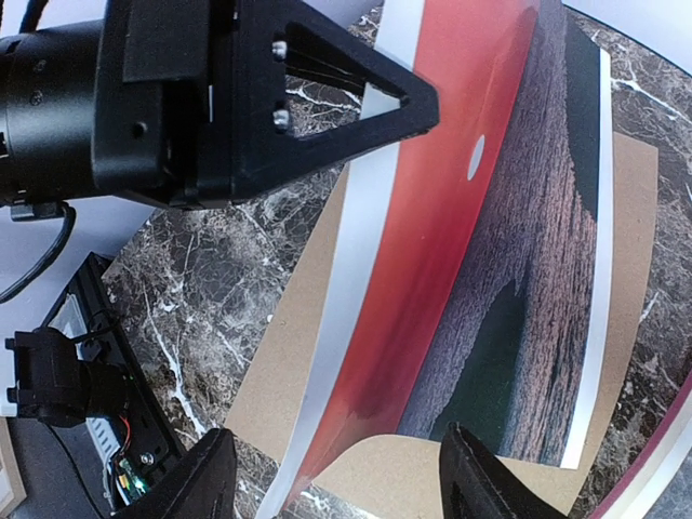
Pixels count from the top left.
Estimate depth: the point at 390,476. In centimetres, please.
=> Roughly 25.5 cm.
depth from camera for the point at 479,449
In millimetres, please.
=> Roughly 77 mm.
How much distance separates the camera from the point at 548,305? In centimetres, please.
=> Roughly 26.0 cm.
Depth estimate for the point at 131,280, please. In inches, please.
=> Roughly 16.3 in.
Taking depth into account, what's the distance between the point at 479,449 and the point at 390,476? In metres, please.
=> Roughly 0.217 m.
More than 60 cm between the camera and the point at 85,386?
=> No.
